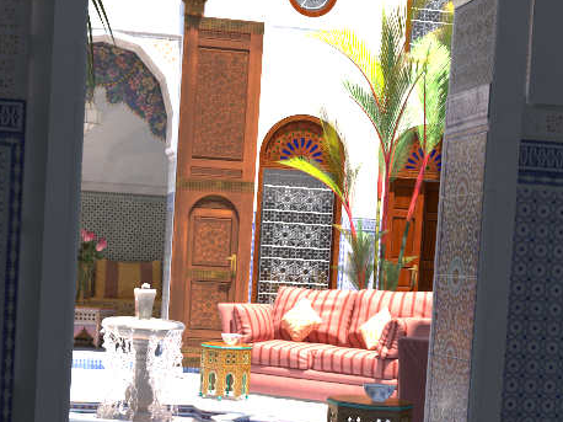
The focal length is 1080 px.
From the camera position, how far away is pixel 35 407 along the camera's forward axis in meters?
2.90

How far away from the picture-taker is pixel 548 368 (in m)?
3.31

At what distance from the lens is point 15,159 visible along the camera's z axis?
2906 mm

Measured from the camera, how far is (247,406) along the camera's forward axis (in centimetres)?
604

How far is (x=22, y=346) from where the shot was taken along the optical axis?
2903mm

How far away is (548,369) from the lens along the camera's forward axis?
3.31 metres

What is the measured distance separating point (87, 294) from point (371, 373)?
119 inches

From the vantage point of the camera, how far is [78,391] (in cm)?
617

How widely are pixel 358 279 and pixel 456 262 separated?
168 inches

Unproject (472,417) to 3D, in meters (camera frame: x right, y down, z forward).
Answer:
(0.51, 0.56, 2.93)

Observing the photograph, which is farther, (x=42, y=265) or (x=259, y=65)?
(x=259, y=65)

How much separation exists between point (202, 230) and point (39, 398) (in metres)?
5.08

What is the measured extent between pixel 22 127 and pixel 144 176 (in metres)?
7.07

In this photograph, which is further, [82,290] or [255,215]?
[82,290]

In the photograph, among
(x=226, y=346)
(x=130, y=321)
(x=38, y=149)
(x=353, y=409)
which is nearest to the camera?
(x=38, y=149)

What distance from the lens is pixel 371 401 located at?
3.85 meters

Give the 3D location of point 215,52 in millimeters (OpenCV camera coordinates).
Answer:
(-473, -1113, 7761)

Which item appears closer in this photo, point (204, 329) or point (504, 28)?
point (504, 28)

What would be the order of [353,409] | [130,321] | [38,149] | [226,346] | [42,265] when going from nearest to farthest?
1. [42,265]
2. [38,149]
3. [353,409]
4. [130,321]
5. [226,346]

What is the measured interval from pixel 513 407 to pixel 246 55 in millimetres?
4943

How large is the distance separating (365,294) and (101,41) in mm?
2742

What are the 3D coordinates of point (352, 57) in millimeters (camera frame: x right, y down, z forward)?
(500, -1104, 8098)

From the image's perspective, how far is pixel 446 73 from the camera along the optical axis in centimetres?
721
